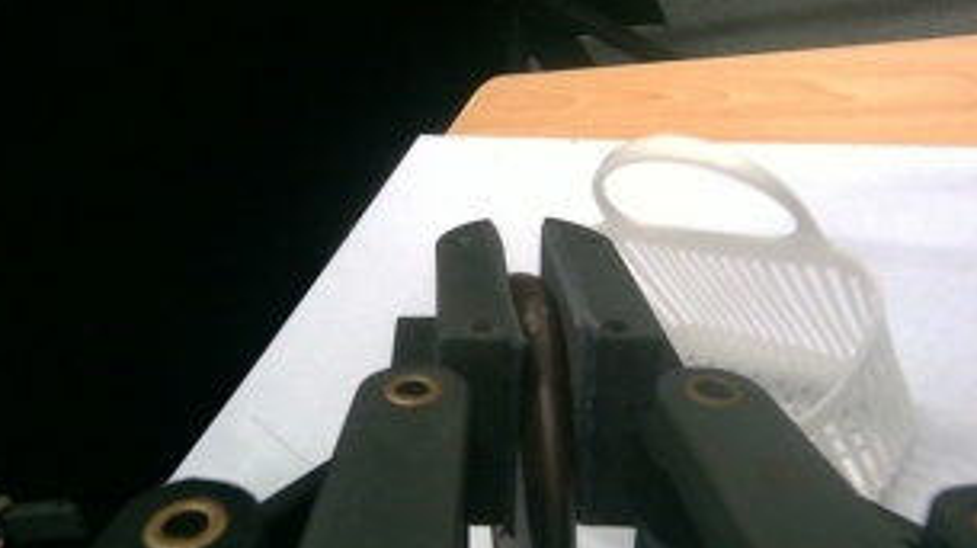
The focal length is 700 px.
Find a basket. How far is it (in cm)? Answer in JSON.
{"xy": [767, 306], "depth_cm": 28.8}
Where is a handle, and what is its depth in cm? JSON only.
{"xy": [667, 149], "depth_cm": 24.1}
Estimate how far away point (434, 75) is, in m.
1.496
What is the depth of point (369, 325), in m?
0.540
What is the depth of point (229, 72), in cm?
120.6
